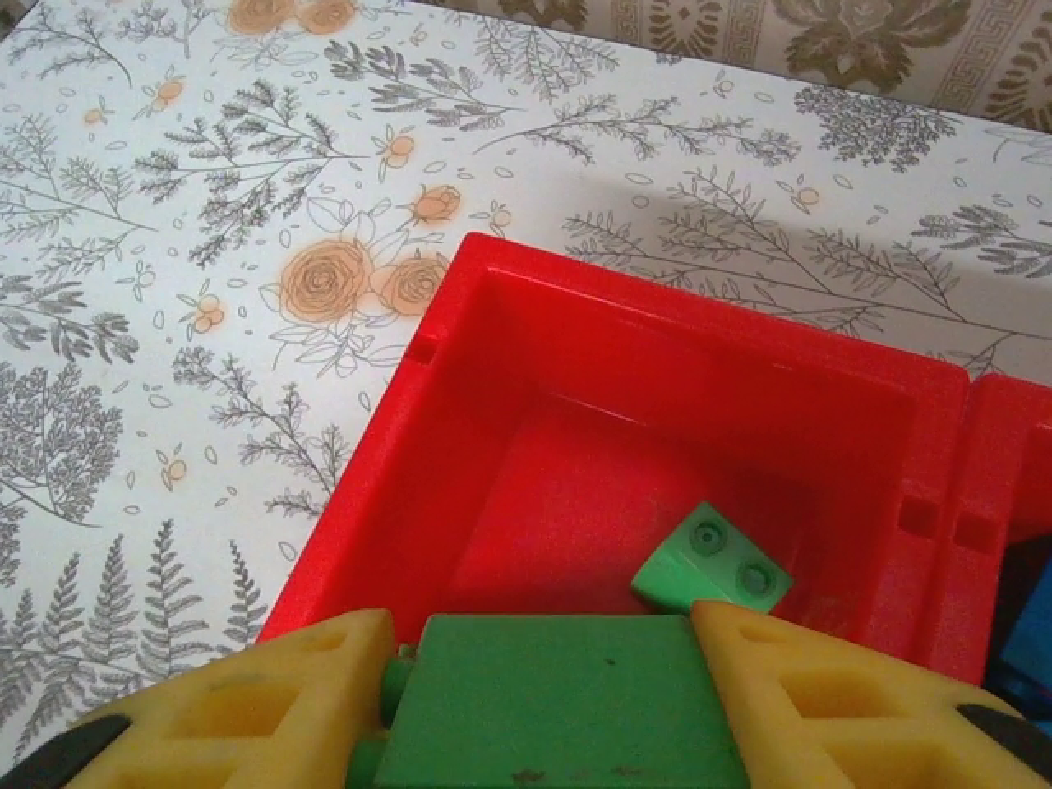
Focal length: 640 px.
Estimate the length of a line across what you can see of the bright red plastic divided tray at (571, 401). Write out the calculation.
True span ≈ 12.5 cm
Opposite edges: (365, 437), (953, 454)
Apparent span = √((953 - 365)² + (454 - 437)²) = 588 px
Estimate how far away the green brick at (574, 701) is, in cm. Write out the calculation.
True span ≈ 3.7 cm
Opposite edges: (401, 701), (719, 701)
Apparent span = 719 - 401 = 318 px
Depth = focal length · true span / apparent span = 640 · 3.7 / 318 = 7.4 cm
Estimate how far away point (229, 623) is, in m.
0.219
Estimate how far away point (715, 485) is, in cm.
20.4
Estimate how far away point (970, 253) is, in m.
0.225
